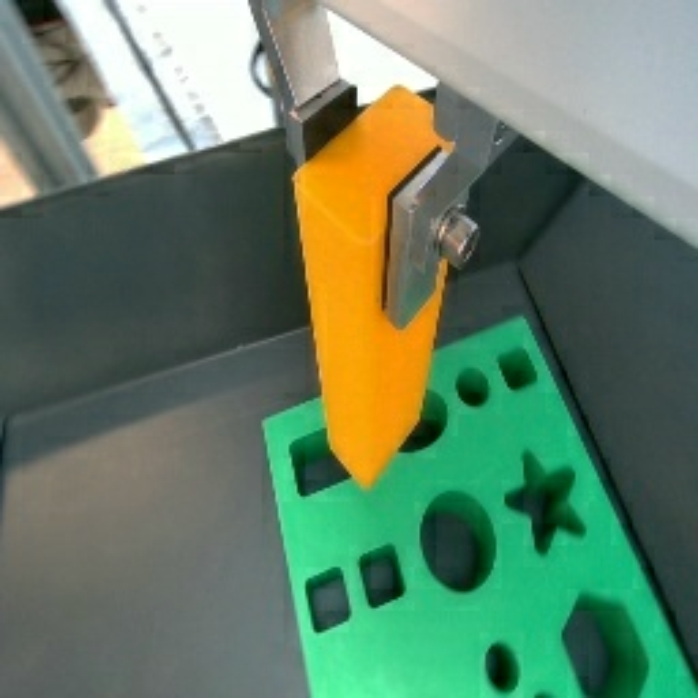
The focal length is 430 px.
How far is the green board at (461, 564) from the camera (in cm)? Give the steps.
Actual span ≈ 22.7 cm
Edge pixels: (301, 629), (610, 504)
Span in the image = √((610 − 301)² + (629 − 504)²) = 333 px
Distance from the camera = focal length × actual span / span in the image = 430 × 22.7 / 333 = 29.3 cm
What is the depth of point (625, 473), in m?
0.344
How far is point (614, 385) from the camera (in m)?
0.355
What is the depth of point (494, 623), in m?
0.278
